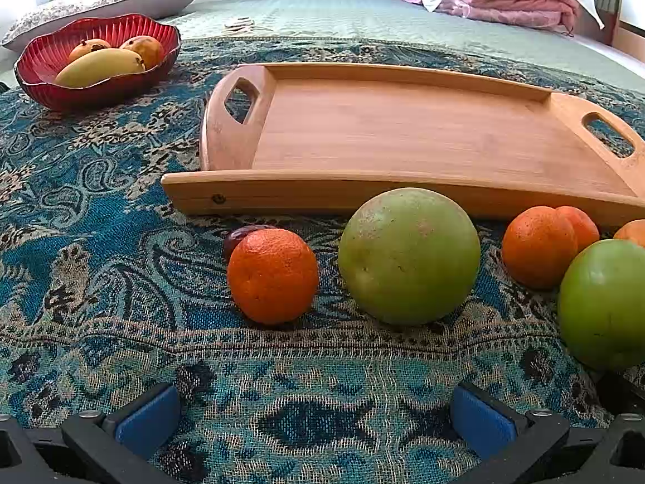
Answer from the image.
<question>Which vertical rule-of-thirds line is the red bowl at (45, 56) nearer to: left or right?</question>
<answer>left</answer>
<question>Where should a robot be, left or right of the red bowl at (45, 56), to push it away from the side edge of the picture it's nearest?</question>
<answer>left</answer>
